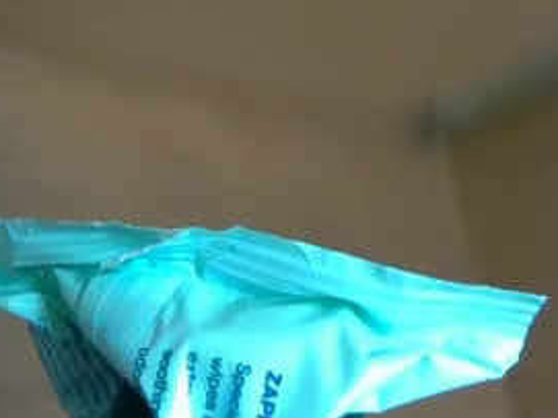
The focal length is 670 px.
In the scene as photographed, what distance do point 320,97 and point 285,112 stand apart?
0.093 ft

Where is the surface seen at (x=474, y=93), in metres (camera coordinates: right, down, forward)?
(0.152, -0.091, 0.528)

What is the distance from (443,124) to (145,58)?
0.953ft

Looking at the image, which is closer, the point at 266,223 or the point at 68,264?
the point at 68,264

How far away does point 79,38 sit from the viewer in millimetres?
346

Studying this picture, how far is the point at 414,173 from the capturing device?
55.6 cm

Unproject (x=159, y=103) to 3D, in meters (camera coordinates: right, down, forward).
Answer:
(-0.071, -0.062, 0.390)

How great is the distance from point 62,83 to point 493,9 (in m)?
0.272

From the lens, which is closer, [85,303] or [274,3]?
[85,303]

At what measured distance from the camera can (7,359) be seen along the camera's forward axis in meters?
0.291

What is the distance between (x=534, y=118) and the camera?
56.0 cm

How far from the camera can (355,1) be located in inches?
15.25

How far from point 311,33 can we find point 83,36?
0.140 metres

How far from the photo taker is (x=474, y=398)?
52.1 cm

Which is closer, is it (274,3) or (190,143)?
(274,3)

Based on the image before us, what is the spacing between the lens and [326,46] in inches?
16.60

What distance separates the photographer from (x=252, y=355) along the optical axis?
75mm

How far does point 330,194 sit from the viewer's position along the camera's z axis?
473mm

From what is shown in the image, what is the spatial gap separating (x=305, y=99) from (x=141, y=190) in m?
0.154

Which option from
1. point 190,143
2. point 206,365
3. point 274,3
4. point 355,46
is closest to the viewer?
point 206,365

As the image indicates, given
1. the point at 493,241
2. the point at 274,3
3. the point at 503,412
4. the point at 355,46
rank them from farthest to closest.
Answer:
the point at 493,241 → the point at 503,412 → the point at 355,46 → the point at 274,3

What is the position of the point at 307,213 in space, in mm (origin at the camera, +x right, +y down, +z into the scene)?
(19, 2, 453)
